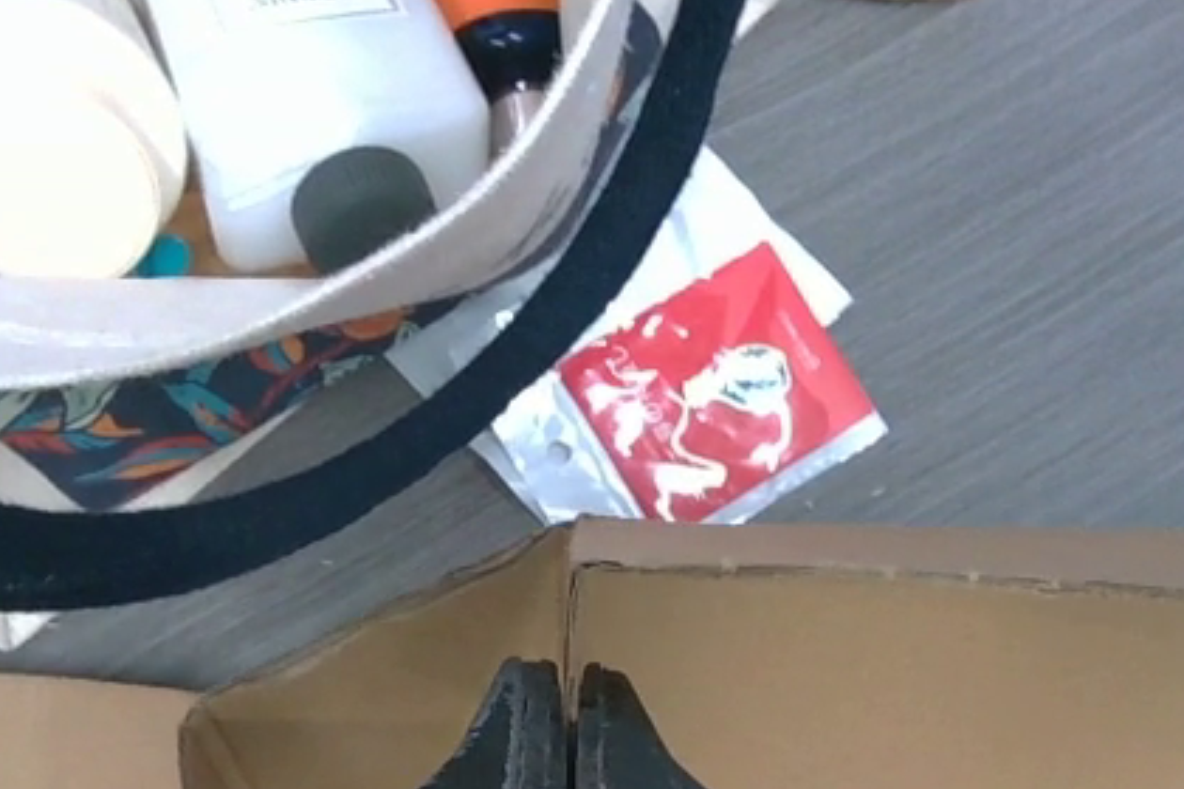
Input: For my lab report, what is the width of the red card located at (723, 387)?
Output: 0.08 m
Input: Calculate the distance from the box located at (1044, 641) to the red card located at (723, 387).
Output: 0.17 m
